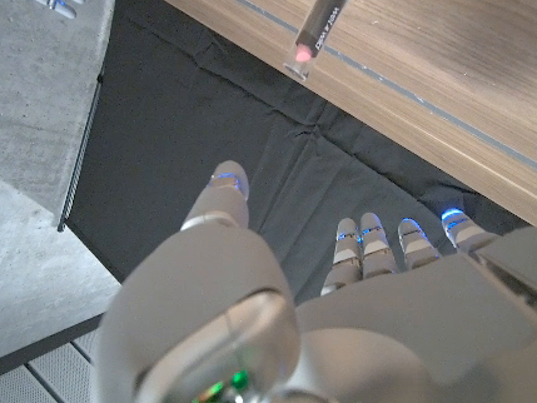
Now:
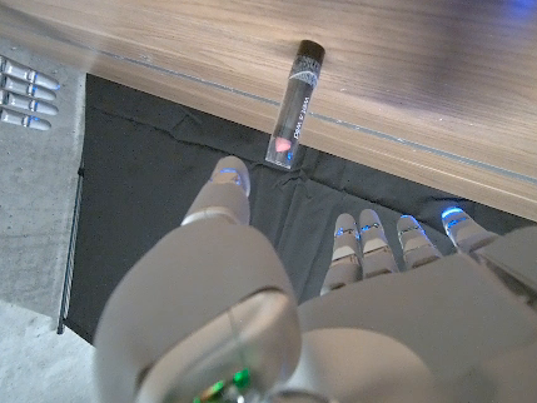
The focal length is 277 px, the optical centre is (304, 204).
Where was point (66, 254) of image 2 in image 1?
[75, 158]
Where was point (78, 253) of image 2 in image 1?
[86, 159]
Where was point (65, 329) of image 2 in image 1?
[65, 228]
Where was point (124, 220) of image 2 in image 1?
[135, 137]
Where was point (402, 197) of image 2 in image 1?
[410, 175]
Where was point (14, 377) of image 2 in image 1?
[13, 259]
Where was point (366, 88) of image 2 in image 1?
[398, 22]
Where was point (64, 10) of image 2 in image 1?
out of view
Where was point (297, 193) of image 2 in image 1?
[307, 148]
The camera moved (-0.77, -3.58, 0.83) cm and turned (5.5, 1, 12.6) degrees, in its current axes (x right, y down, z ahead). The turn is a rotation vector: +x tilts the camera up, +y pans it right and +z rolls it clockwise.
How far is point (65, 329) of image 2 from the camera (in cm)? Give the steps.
Same point in image 1: (65, 228)
Lens distortion: small, but non-square pixels can throw off triangulation
Depth by eye ≈ 108.2 cm
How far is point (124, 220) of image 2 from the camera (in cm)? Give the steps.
Same point in image 1: (135, 137)
Lens distortion: small, but non-square pixels can throw off triangulation
Depth by eye ≈ 90.2 cm
